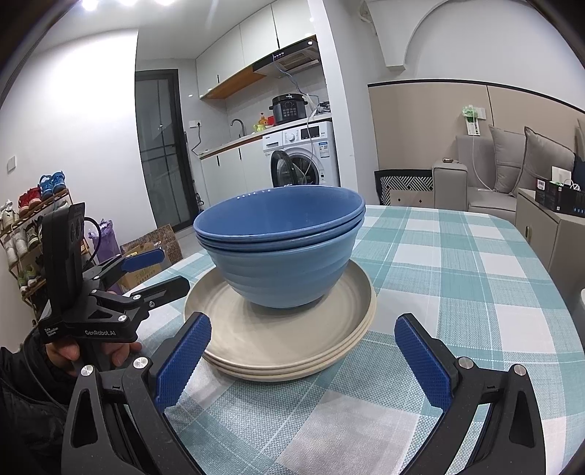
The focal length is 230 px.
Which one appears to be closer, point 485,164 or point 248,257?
point 248,257

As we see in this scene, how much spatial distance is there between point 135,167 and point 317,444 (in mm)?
1947

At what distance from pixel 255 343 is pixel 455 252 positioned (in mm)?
330

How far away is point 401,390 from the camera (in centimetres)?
13.6

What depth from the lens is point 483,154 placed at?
3.523ft

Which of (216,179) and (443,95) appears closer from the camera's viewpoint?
(443,95)

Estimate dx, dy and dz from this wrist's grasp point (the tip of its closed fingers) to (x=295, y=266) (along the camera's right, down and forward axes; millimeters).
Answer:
(-6, -26, 30)

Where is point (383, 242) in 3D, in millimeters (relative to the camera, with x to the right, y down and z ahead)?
(144, -18, 385)

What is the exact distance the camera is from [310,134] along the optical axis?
1392 mm

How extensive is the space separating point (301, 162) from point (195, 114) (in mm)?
1792

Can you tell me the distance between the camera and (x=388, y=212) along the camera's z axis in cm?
54.7

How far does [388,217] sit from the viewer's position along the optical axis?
1.689ft

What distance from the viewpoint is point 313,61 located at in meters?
1.533

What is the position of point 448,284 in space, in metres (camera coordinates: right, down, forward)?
(0.185, 0.040, 0.241)

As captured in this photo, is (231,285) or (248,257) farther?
(231,285)

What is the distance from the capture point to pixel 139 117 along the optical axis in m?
1.616

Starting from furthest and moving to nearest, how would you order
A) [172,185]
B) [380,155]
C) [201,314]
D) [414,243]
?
1. [172,185]
2. [380,155]
3. [414,243]
4. [201,314]

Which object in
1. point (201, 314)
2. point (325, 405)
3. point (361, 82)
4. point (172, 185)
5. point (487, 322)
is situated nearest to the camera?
point (201, 314)

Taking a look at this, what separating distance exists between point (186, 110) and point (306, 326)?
2.926m

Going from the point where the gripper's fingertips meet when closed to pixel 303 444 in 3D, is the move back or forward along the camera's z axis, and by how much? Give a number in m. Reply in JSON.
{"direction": "back", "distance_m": 0.020}

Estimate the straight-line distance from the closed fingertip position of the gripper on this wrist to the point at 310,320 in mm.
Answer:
91

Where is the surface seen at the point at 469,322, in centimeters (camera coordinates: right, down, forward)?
(17.1, 7.2, 17.6)

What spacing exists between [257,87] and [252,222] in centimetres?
263.6

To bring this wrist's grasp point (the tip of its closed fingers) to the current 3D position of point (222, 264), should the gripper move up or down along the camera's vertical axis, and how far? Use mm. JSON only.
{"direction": "up", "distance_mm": 27}

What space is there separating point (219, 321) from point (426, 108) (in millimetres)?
1925

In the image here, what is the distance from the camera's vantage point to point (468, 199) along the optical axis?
90.3cm

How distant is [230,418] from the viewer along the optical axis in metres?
0.130
